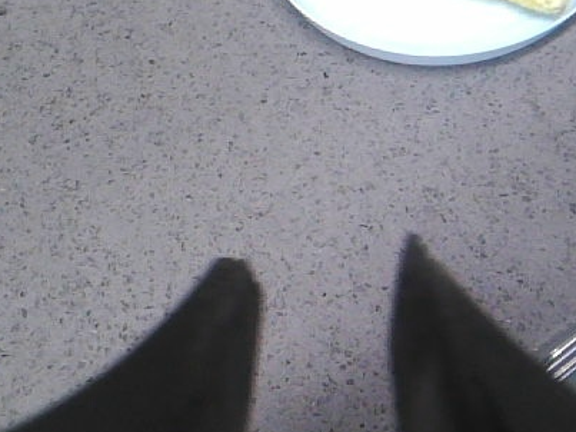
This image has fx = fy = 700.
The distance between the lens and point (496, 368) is 0.085 m.
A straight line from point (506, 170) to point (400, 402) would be 0.209 m long.
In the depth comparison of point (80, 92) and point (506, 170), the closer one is point (506, 170).
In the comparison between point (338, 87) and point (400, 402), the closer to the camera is point (400, 402).
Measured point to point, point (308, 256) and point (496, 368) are 0.214 m apart.
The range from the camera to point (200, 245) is 0.307 m.
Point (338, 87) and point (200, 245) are 0.099 m apart.
